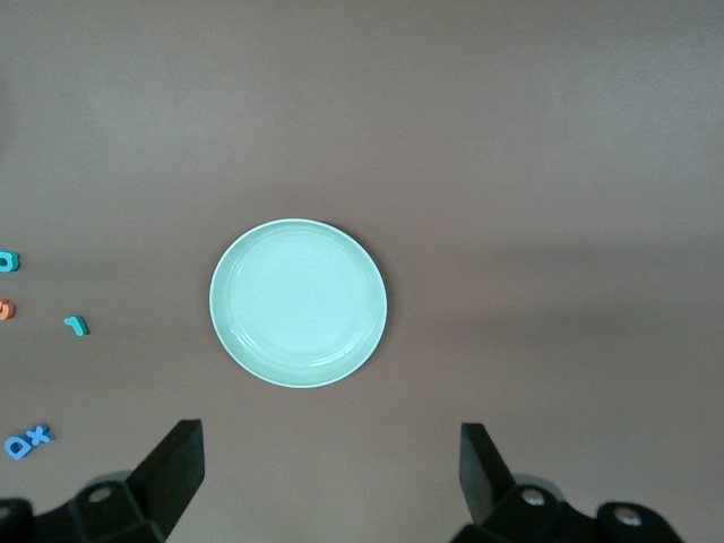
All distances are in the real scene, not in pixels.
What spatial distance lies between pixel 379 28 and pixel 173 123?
240 mm

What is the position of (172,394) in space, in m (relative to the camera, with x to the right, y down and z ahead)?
(-0.242, 0.152, 0.548)

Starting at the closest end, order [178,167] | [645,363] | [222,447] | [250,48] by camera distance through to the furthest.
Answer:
1. [250,48]
2. [178,167]
3. [645,363]
4. [222,447]

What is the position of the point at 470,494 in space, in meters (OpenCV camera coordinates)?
(0.032, 0.067, 0.132)

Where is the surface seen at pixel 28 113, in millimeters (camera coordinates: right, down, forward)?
(-365, -174, 472)

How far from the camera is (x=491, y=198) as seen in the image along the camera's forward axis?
479 millimetres

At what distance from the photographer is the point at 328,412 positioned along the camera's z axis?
54.7 cm

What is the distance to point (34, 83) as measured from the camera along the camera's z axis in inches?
18.26

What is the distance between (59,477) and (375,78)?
0.650 metres

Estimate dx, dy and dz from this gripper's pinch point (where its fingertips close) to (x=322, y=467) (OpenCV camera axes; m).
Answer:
(-0.044, 0.193, 0.403)

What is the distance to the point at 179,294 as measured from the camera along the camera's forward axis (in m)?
0.516

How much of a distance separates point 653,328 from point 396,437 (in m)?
0.333

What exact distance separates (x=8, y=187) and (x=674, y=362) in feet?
2.625

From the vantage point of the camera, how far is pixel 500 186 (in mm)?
476

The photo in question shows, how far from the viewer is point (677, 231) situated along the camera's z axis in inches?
18.95

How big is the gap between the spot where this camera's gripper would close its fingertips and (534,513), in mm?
82

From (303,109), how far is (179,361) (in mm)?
335

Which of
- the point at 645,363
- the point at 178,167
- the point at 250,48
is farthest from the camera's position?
the point at 645,363

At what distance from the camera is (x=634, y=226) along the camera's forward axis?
482mm

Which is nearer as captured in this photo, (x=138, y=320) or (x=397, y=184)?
(x=397, y=184)

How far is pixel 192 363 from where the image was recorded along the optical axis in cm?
53.7

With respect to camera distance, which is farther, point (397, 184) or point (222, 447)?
point (222, 447)

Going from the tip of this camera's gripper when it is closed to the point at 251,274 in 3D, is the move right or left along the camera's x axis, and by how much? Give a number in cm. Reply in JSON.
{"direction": "left", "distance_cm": 11.8}

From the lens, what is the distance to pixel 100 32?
1.477 ft

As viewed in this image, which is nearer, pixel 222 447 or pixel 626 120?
pixel 626 120

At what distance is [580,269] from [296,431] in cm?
39.4

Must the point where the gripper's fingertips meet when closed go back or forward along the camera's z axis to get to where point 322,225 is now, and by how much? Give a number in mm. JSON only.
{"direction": "forward", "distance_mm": 305}
